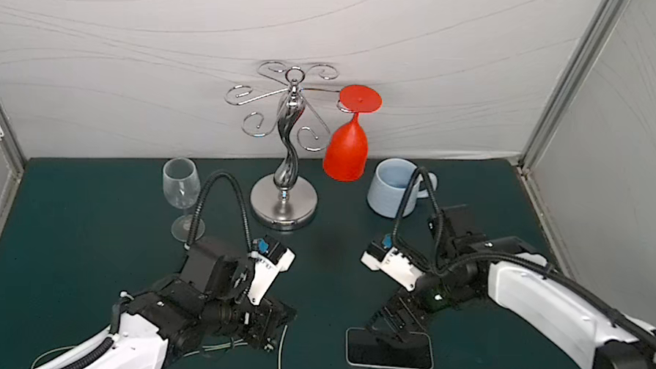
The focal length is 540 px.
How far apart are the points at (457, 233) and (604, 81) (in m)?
0.56
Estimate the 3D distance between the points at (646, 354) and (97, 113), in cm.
102.4
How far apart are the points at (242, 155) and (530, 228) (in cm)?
65.9
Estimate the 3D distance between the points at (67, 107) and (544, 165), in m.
1.08
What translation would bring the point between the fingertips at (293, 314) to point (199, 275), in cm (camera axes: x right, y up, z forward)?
-12.6, 7.9, -16.9
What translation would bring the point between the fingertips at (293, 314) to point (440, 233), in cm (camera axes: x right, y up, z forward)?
20.1, 12.6, -7.0
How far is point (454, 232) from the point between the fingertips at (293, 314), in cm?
26.4
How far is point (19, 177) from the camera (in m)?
1.23
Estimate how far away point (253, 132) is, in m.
0.90
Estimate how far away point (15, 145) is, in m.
1.21
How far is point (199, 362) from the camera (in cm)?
93.2
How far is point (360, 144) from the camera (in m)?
1.01
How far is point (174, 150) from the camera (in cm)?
126.6
